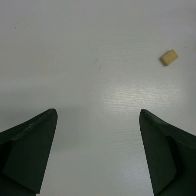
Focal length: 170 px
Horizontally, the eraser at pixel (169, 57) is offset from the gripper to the right.
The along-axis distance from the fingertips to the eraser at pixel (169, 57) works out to twenty-one centimetres.
